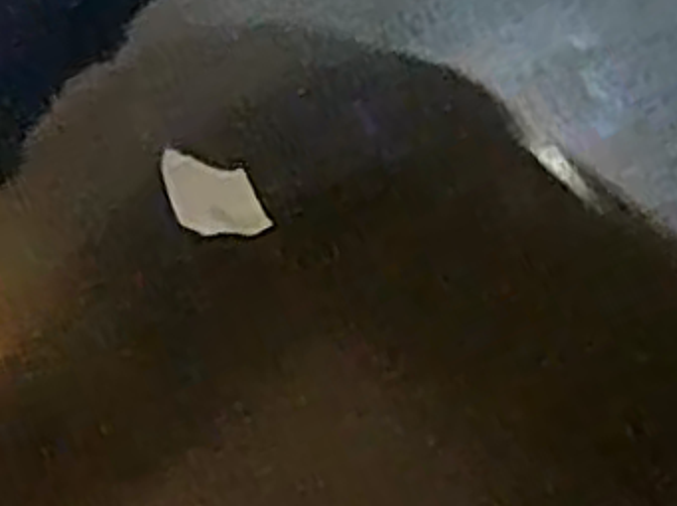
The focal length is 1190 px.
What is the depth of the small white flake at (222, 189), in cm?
35.6
